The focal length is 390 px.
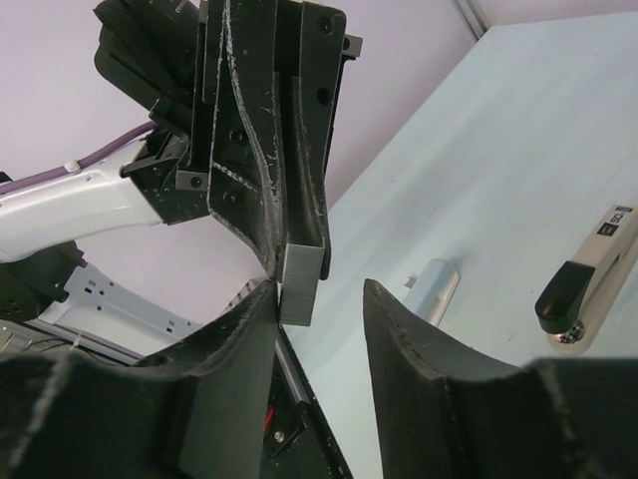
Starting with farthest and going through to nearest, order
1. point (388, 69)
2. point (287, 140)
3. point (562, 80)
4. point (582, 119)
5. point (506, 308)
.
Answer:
point (388, 69) > point (562, 80) > point (582, 119) > point (506, 308) > point (287, 140)

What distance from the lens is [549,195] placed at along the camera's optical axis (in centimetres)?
46.2

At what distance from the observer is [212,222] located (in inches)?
30.56

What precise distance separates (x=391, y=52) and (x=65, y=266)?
686mm

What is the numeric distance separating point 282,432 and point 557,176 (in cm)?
48.8

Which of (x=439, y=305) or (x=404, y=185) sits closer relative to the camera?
(x=439, y=305)

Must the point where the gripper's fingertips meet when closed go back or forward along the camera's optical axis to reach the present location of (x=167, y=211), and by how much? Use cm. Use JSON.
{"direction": "forward", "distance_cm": 16.2}

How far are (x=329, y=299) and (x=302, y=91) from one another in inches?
19.66

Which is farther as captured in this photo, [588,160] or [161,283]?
[161,283]

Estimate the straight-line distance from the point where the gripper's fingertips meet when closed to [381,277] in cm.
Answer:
44.6

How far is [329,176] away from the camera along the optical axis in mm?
823

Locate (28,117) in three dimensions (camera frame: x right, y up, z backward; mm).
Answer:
(-457, 192, -596)

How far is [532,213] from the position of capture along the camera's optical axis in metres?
0.46

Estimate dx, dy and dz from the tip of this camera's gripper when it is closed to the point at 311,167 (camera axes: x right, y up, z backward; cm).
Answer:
(-0.4, 4.6, -0.6)

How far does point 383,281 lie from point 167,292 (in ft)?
1.53

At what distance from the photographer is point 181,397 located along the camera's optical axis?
0.159ft

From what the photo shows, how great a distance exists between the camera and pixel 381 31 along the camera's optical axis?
751 millimetres

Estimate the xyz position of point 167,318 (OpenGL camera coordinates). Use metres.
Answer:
(-0.174, -0.086, -0.435)

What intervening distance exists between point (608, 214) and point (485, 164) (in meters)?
0.22

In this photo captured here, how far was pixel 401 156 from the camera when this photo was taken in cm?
73.9

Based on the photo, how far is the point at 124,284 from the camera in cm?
76.2

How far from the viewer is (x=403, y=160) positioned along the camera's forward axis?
2.377ft

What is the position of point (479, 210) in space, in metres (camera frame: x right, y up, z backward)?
(0.211, 0.043, -0.525)

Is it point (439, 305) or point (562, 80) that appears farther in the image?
point (562, 80)

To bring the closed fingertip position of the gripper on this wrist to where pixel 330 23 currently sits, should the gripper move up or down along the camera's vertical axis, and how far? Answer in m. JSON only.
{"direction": "up", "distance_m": 0.115}

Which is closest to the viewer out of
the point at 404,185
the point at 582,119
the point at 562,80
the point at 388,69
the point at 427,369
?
the point at 427,369

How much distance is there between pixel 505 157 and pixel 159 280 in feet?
2.18
